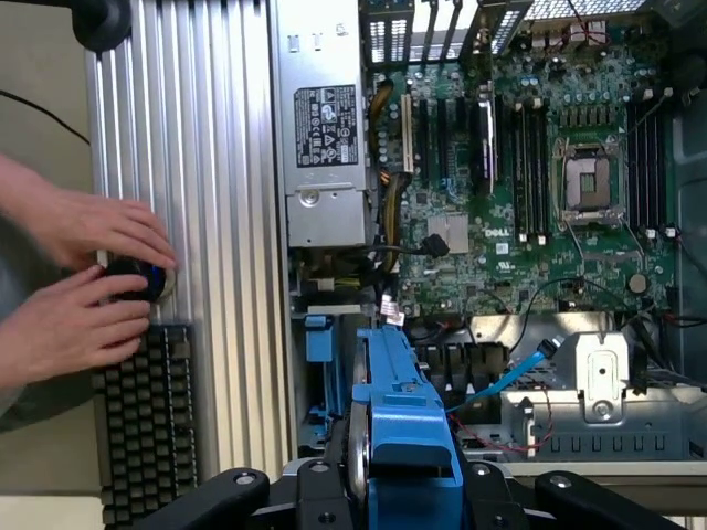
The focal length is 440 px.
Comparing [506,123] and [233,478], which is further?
[506,123]

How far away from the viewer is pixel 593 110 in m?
0.47

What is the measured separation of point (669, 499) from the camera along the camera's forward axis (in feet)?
1.10

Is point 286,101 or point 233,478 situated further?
point 286,101

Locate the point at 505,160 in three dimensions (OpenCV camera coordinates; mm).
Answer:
(170, -122, 483)

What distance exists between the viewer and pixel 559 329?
0.50m

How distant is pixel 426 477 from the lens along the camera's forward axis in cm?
9.6

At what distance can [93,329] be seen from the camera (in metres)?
0.44

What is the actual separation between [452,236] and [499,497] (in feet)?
1.35

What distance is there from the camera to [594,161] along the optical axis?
1.558ft

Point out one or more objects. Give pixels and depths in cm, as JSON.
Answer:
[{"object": "round black knob", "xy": [146, 292], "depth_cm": 49.9}]

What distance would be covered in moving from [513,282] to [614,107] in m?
0.22

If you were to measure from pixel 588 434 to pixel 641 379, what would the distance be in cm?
7.3

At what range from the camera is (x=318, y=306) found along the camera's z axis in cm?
36.8

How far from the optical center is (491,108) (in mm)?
417

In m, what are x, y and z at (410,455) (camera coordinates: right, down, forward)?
(0.013, 0.040, 0.094)

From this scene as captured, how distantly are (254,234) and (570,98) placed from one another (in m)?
0.39

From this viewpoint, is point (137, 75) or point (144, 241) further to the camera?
point (137, 75)
